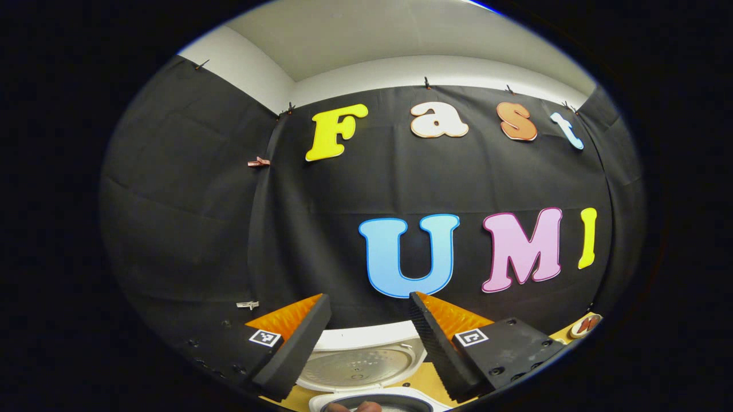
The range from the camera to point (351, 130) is 724 millimetres.
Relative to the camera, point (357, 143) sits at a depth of 701 millimetres.
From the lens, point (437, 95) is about 673 millimetres away.
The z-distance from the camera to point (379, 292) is 541 millimetres.
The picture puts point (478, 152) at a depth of 564 millimetres.
